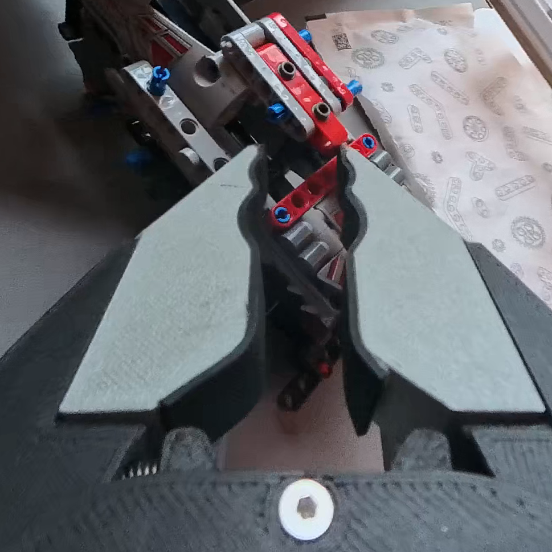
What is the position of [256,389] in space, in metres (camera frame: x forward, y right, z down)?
(0.080, -0.003, 0.017)

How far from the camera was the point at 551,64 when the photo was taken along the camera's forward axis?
0.234 m

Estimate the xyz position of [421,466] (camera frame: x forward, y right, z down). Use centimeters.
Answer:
(6.1, 1.9, 2.2)

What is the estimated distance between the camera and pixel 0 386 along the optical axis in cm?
7.3

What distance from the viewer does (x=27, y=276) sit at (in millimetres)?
177

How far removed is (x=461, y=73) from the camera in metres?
0.273

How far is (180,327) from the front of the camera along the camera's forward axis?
79 mm

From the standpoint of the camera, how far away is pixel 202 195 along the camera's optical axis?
0.108 m

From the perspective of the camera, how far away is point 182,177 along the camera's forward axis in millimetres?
175

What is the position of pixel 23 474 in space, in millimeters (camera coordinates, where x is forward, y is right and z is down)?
(64, -30, 23)

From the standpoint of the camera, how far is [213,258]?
0.300 feet

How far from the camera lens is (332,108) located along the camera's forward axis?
13.7 centimetres
